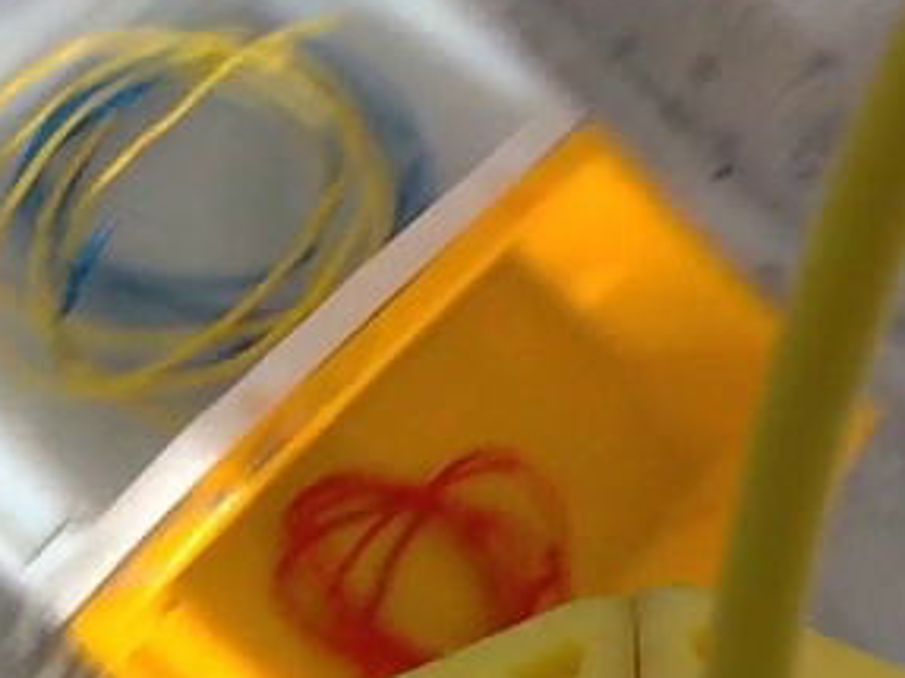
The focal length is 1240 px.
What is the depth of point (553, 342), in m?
0.40
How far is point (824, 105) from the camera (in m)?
0.44
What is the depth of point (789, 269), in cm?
47.0
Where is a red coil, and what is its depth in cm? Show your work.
Pixel: (351, 521)
Edge pixels: (281, 610), (553, 492)
Size in the image = sqrt((553 - 281)^2 + (610 - 492)^2) = 296 px
Physical size: about 8.4 cm
Distance from the camera = focal length * physical size / size in the image = 1240 * 8.4 / 296 = 35.2 cm
